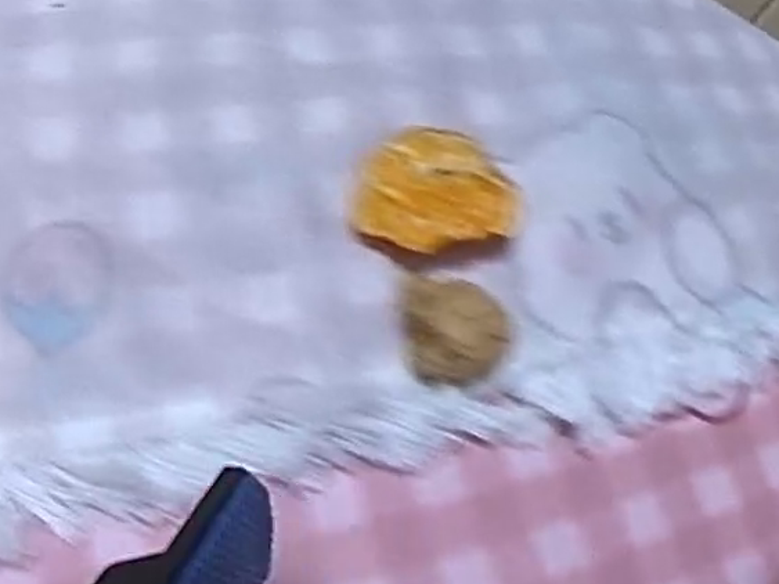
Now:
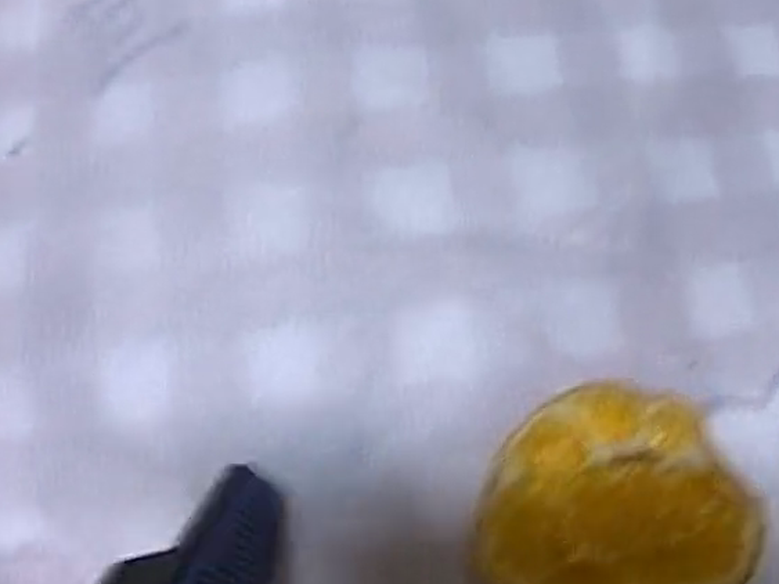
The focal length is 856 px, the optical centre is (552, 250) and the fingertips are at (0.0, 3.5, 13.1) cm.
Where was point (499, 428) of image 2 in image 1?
[360, 161]
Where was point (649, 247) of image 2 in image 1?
[444, 79]
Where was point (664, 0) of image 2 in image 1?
out of view
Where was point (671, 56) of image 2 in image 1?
out of view
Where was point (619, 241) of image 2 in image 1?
[425, 74]
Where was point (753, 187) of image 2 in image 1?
[506, 53]
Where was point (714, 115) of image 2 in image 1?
[481, 15]
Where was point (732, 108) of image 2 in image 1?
[492, 13]
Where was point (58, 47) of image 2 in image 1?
out of view
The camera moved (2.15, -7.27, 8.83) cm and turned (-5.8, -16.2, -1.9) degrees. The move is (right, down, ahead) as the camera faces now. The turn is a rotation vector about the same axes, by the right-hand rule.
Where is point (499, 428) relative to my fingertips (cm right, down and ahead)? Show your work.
Match in image 1: (360, 161)
Lens distortion: small
Without the rotation = (360, 161) rotated by (5.8, 16.2, 1.9) degrees = (609, 72)
Shift in y = 72 − 428 = -356 px
Pixels from centre = 72 − 250 = -178 px
Depth = (focal length × move down − pixels from centre × move ahead) / shift = (856 × (-7.27) − (-178) × 8.83) / (-356) = (-6223.12 − (-1571.74)) / (-356) = -4651.38 / (-356) = 13.1 cm
Right of the camera = (x − centre x) × depth / focal length = (499 − 552) × 13.1 / 856 = -0.8 cm
Down from the camera = (y − centre y) × depth / focal length = (428 − 250) × 13.1 / 856 = 2.7 cm
From the fingertips = (right, down, depth) − fingertips = (-0.8, 2.7, 13.1) − (0.0, 3.5, 13.1) = (-0.8, -0.8, 0.0) cm
Between the fingers? yes
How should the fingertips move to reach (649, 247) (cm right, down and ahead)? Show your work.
Match in image 1: (444, 79)
Lens distortion: small
Without the rotation = (444, 79) rotated by (5.8, 16.2, 1.9) degrees = (696, -15)
Shift in y = -15 − 247 = -262 px
Pixels from centre = -15 − 250 = -265 px
Depth = (focal length × move down − pixels from centre × move ahead) / shift = (856 × (-7.27) − (-265) × 8.83) / (-262) = (-6223.12 − (-2339.95)) / (-262) = -3883.17 / (-262) = 14.8 cm
Right of the camera = (x − centre x) × depth / focal length = (649 − 552) × 14.8 / 856 = 1.7 cm
Down from the camera = (y − centre y) × depth / focal length = (247 − 250) × 14.8 / 856 = -0.1 cm
From the fingertips = (right, down, depth) − fingertips = (1.7, -0.1, 14.8) − (0.0, 3.5, 13.1) = (1.7, -3.6, 1.7) cm
Between the fingers? no
